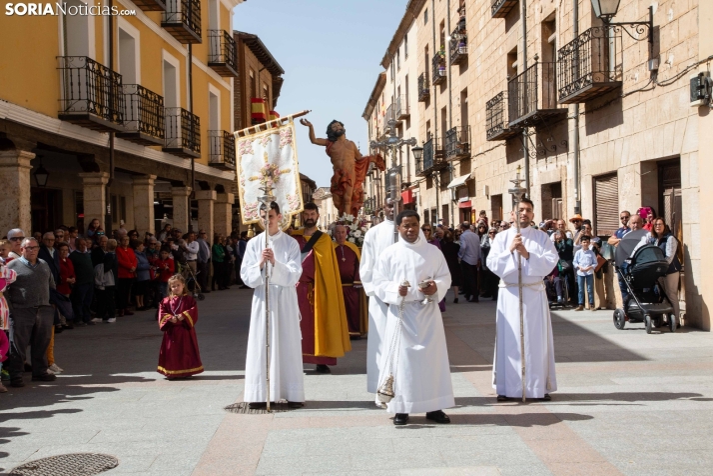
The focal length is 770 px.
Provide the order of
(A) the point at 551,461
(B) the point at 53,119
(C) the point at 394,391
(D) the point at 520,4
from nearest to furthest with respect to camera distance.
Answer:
(A) the point at 551,461 → (C) the point at 394,391 → (B) the point at 53,119 → (D) the point at 520,4

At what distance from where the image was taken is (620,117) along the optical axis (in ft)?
43.0

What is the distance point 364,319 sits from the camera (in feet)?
37.5

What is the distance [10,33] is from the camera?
485 inches

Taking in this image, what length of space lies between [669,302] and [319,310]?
17.2 feet

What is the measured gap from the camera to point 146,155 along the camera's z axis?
1845 centimetres

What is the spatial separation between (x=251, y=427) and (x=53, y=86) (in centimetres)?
993

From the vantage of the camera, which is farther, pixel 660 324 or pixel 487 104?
pixel 487 104

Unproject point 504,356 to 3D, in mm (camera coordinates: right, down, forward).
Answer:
(1320, 1054, 6844)

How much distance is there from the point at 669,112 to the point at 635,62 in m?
1.49

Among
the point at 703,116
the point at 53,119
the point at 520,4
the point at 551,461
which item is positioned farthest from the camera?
the point at 520,4

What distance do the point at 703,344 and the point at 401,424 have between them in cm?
526

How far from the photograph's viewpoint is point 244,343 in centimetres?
1093

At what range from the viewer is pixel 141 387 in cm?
782

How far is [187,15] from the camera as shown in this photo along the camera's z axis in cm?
2005

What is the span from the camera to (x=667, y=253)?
10609 mm

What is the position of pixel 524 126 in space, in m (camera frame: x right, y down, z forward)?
(3.85, -2.55, 17.59)

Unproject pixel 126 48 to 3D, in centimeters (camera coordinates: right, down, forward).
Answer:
(-529, -435, 1767)

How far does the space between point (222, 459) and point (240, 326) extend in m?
7.96

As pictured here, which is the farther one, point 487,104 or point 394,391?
point 487,104

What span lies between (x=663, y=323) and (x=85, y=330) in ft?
29.9

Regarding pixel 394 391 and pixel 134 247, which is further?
pixel 134 247

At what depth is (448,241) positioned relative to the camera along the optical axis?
17.0m
